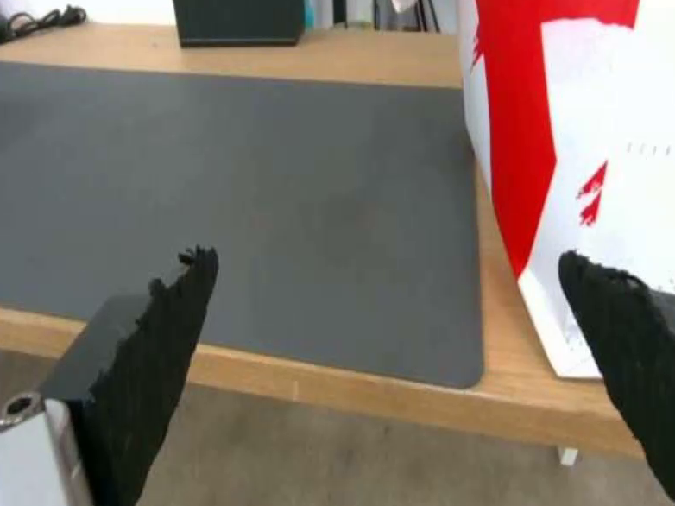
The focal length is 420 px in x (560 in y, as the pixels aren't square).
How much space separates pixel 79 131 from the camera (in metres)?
0.50

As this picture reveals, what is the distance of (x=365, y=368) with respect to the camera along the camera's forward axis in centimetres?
24.8

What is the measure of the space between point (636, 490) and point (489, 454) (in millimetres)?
366

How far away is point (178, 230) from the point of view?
349mm

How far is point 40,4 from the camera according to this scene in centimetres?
93.1

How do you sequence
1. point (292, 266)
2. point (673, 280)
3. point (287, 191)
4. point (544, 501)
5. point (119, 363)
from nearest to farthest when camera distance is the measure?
point (119, 363)
point (673, 280)
point (292, 266)
point (287, 191)
point (544, 501)

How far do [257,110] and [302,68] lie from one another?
160 millimetres

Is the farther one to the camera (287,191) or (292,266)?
(287,191)

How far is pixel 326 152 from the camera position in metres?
0.44

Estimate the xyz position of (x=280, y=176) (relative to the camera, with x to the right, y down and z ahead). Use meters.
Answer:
(-0.055, -0.056, 0.409)

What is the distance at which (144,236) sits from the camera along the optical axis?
347 millimetres

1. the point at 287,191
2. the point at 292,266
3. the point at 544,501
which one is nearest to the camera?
the point at 292,266

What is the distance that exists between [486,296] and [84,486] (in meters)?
0.26

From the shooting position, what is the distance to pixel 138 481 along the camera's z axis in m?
0.09

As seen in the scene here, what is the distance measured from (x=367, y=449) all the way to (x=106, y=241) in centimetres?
87.7

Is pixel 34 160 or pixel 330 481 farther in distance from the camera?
pixel 330 481

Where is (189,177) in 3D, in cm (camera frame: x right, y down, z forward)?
(-14.3, -5.5, 41.0)

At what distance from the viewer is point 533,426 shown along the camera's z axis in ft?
0.77

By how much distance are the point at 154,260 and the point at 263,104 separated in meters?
0.27

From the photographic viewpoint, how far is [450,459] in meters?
1.05

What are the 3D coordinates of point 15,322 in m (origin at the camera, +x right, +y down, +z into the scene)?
(-0.220, 0.036, 0.290)

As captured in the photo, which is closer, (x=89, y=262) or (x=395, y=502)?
(x=89, y=262)

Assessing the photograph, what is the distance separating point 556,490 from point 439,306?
37.32 inches
